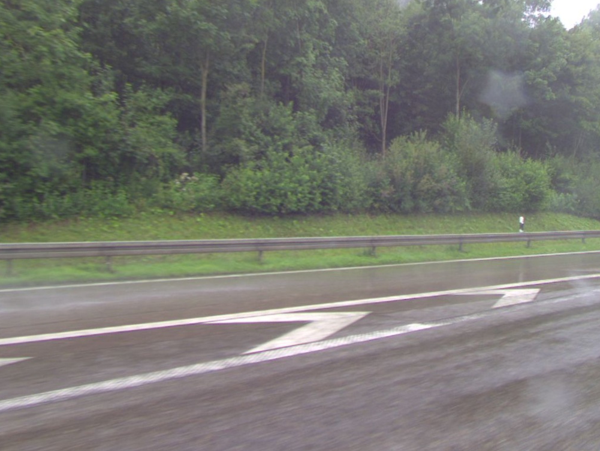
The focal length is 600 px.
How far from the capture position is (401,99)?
39.7m

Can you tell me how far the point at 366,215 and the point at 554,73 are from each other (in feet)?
67.2

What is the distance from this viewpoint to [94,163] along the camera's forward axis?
18974 mm

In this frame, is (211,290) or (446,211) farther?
(446,211)

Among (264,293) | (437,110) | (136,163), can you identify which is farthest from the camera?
(437,110)

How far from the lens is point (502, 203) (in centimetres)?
2944

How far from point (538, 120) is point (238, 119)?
26.2 m

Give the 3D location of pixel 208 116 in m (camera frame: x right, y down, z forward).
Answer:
(-3.57, -4.12, 23.19)

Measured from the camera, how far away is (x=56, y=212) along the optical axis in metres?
17.6

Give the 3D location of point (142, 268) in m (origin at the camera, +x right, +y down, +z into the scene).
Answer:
(-3.65, 0.96, 13.79)

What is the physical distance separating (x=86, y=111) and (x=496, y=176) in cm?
1932

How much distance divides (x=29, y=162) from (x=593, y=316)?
14.8m

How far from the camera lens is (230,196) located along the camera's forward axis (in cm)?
2053

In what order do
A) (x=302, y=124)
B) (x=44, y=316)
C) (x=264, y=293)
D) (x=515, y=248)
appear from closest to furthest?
(x=44, y=316) → (x=264, y=293) → (x=515, y=248) → (x=302, y=124)

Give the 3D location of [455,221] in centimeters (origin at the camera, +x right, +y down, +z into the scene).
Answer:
(680, -19, 2614)

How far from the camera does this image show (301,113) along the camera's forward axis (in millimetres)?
26698

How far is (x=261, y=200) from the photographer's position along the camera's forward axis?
21.1 meters

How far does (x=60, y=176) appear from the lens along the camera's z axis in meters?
17.8

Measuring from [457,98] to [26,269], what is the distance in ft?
107

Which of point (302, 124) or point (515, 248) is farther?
point (302, 124)

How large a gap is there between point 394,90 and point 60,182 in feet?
89.4

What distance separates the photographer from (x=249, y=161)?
2260 centimetres

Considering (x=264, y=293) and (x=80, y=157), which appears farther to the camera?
(x=80, y=157)
